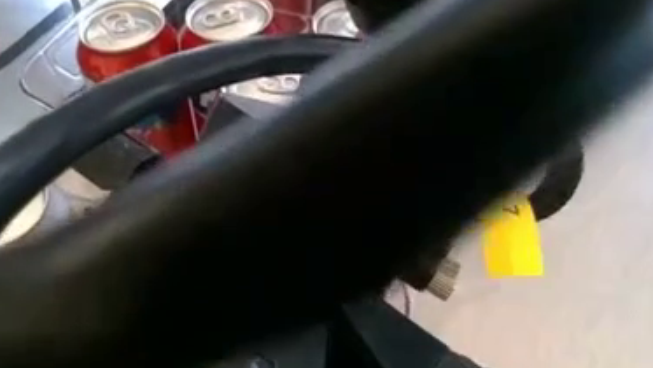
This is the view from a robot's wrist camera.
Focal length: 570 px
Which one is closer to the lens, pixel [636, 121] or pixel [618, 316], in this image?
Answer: pixel [618, 316]
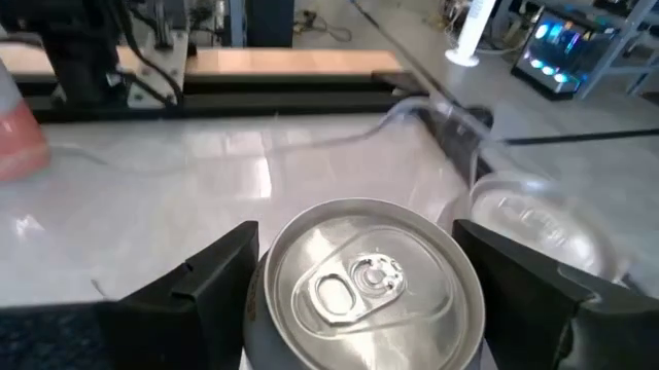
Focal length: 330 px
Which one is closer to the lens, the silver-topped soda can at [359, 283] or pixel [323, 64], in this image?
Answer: silver-topped soda can at [359, 283]
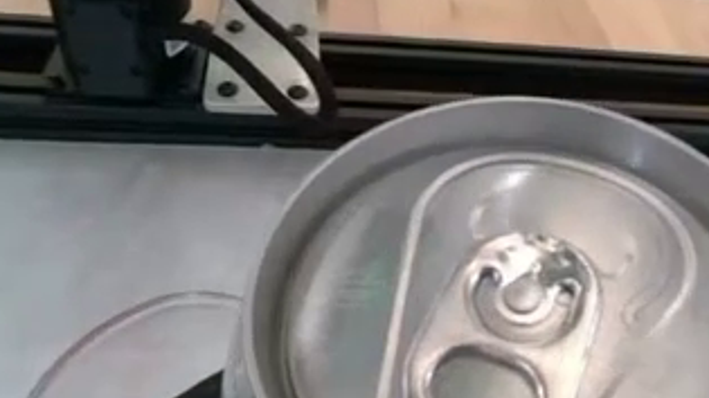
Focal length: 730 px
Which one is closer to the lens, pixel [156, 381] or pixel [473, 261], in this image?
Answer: pixel [473, 261]
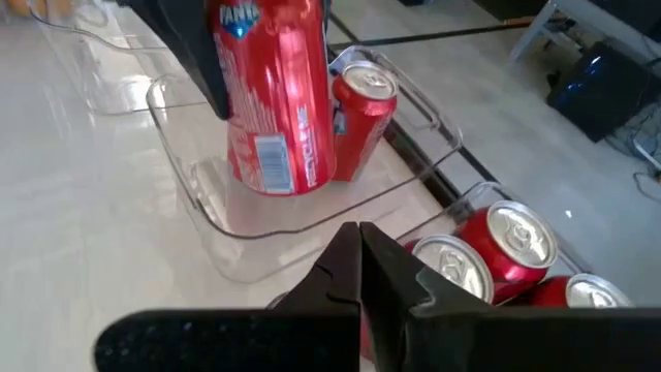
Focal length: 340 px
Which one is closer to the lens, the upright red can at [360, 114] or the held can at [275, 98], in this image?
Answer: held can
